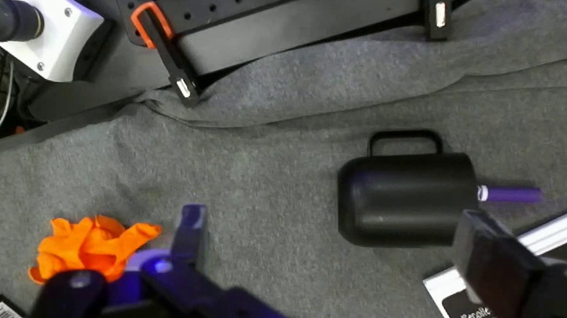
Question: Could a parallel gripper set to 10 inches close around the mug? (Y/N)
Answer: Y

